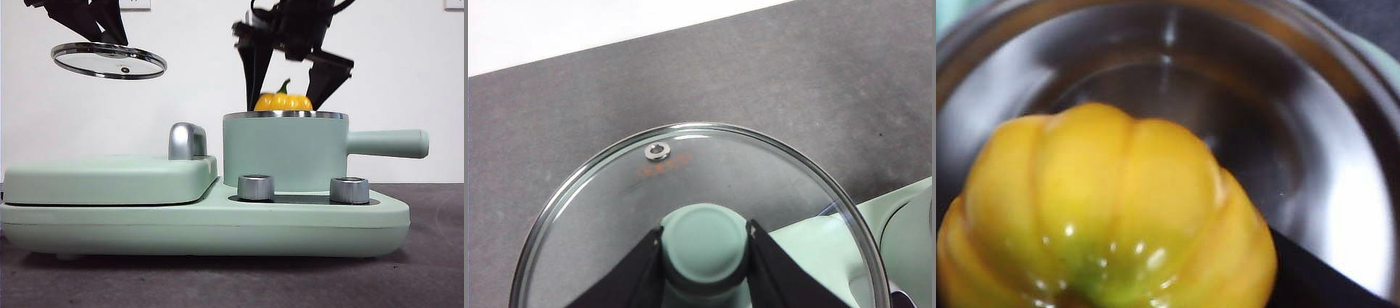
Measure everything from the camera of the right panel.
how much do we translate the arm in the plane at right angles to the fingers to target the pumpkin seen at (x=1106, y=222)
Give it in millimeters. right: 0 millimeters, then up: 28 millimeters
Estimate how much forward motion is left before the fingertips draw level with the steel bowl seen at (x=1177, y=12). Give it in millimeters. 46 millimeters
Which way should you move, and how far in each direction, so you point directly at the steel bowl seen at (x=1177, y=12) (millimeters)? right: 23 millimeters, then up: 52 millimeters
